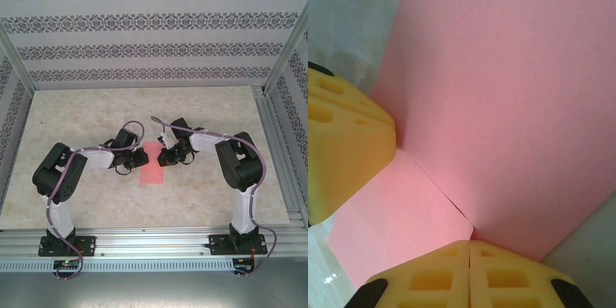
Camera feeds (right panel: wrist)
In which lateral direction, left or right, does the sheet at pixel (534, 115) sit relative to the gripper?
Right.
